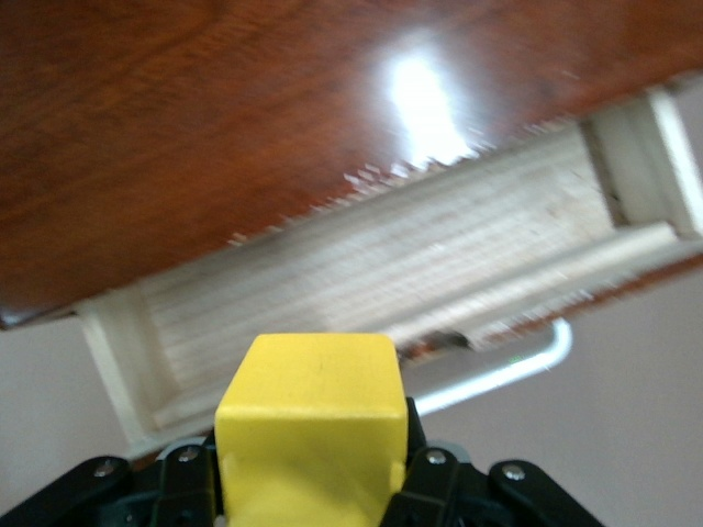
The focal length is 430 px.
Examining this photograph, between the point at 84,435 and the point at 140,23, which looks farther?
the point at 84,435

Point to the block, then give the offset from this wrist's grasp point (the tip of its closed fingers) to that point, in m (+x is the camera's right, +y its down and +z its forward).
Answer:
(309,424), offset (-0.001, -0.018, -0.053)

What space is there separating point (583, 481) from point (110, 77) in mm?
474

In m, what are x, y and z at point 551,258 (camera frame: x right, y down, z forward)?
(0.118, -0.004, 0.254)

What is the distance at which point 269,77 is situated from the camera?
7.09 inches

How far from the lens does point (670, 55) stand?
0.175m

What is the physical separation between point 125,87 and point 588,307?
22.8 cm

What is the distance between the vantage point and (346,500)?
11.5cm

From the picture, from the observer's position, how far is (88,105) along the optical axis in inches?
7.13

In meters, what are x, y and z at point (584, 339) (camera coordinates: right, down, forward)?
(0.212, 0.069, 0.389)

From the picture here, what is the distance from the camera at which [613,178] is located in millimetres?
260

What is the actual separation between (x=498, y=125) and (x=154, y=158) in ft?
0.482

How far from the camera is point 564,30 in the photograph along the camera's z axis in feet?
0.578

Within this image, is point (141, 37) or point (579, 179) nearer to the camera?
point (141, 37)

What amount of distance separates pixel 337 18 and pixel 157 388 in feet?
0.717

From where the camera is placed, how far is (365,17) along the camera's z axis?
178 mm

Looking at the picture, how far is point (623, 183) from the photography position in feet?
0.833

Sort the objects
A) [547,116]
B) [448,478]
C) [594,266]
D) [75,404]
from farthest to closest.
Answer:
[75,404], [594,266], [547,116], [448,478]
